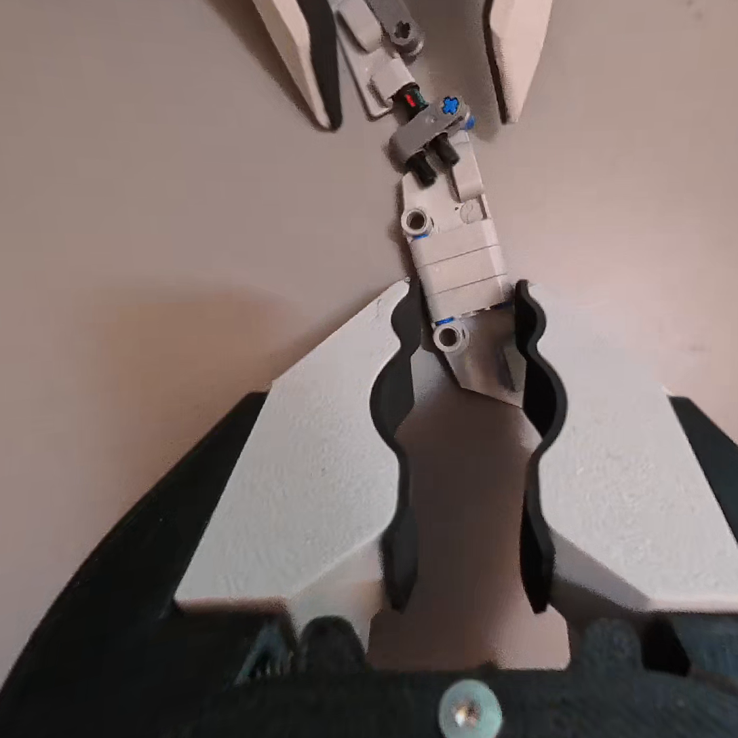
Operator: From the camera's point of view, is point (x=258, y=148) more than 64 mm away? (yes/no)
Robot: Yes.
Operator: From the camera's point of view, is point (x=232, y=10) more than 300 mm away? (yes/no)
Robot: No.
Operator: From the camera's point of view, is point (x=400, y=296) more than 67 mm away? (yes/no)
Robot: Yes.
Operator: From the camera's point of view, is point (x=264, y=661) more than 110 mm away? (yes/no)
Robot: No.
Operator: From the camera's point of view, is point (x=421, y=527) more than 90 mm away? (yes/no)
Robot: Yes.
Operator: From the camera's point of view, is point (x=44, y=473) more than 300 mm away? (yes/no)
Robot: No.
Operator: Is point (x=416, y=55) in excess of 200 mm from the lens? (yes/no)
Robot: No.
